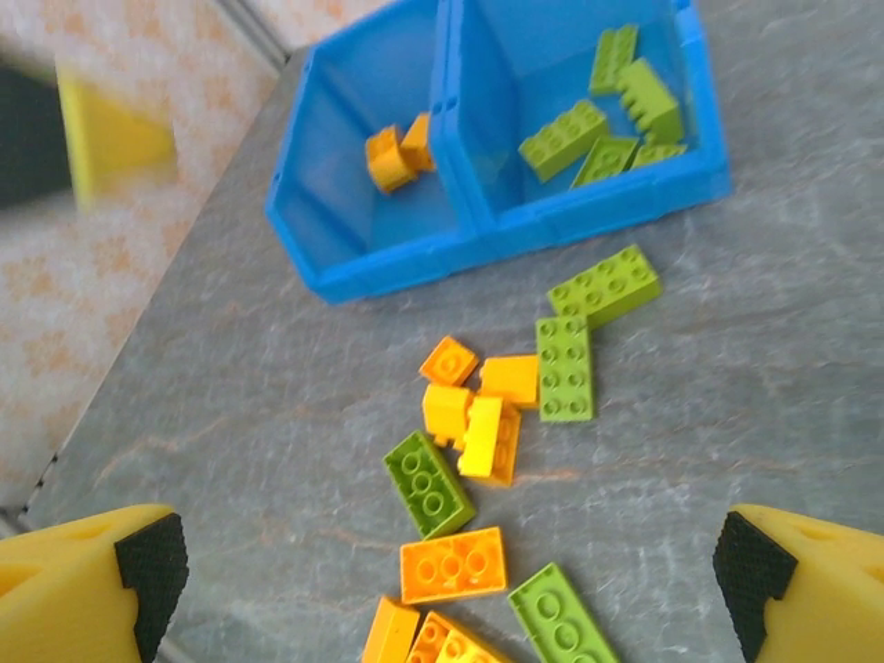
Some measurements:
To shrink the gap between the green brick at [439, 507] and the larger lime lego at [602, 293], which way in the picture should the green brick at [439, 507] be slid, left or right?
right
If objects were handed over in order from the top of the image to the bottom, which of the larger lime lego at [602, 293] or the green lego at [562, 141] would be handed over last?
the larger lime lego
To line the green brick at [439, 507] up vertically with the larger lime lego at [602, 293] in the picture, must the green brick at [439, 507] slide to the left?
no
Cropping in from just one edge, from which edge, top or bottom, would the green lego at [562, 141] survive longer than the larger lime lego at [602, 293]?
bottom
